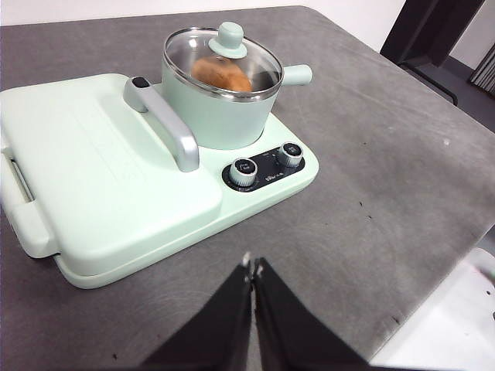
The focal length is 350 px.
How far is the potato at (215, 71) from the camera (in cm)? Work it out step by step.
True size ≈ 7.7 cm
Endpoints: (192, 66), (250, 80)
Size in the image = √((250 - 192)² + (80 - 66)²) = 60 px
Distance = focal length × true size / size in the image = 350 × 7.7 / 60 = 44.9 cm
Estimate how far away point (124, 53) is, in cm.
66.6
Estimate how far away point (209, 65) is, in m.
0.454
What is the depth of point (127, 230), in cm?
32.3
